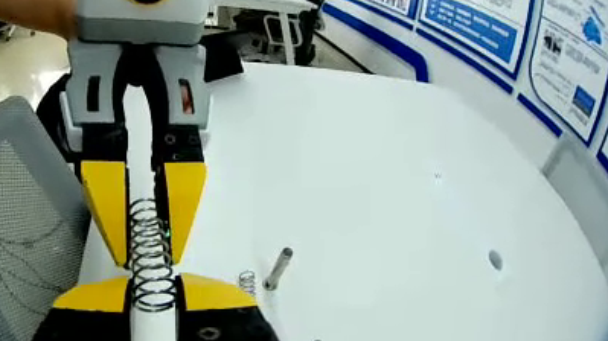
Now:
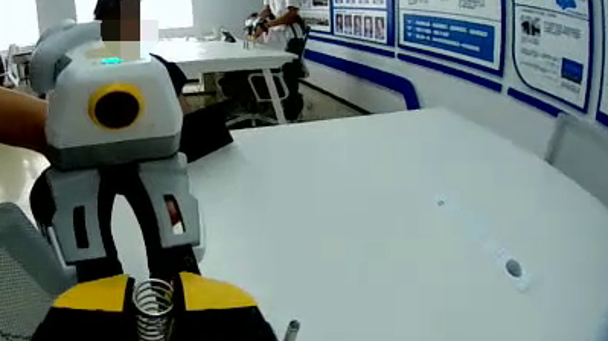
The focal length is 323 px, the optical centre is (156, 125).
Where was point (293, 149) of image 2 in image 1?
[301, 89]
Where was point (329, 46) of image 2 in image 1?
[349, 5]
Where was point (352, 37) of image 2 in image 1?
[374, 1]
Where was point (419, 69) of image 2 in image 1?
[435, 48]
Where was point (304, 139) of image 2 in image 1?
[313, 82]
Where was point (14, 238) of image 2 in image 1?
[20, 132]
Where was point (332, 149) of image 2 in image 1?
[340, 99]
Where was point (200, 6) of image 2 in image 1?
out of view
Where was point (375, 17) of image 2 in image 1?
out of view
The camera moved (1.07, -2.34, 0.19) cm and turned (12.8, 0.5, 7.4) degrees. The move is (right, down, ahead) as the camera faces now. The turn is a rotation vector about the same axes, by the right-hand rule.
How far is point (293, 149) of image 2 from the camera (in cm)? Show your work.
Match in image 1: (301, 89)
Lens distortion: too large to triangulate
Estimated depth ≈ 69.7 cm
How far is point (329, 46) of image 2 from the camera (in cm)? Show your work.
Match in image 1: (349, 5)
Lens distortion: too large to triangulate
Estimated depth ≈ 340.8 cm
